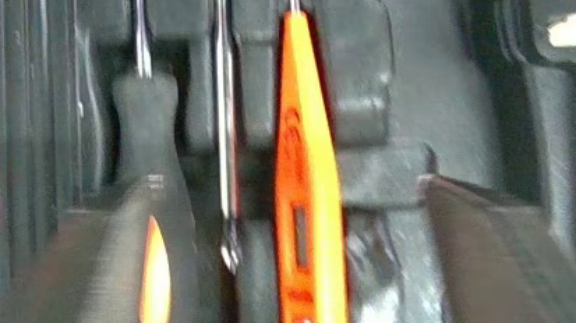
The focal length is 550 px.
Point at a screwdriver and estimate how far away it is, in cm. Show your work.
Location: (145, 95)
Edge pixels: (118, 113), (176, 109)
Span in the image = √((176 - 118)² + (113 - 109)²) = 58 px
True span ≈ 1.6 cm
Distance from the camera = focal length · true span / span in the image = 550 · 1.6 / 58 = 15.2 cm
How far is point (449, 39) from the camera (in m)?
0.163
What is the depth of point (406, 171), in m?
0.153
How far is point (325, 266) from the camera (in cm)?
13.5
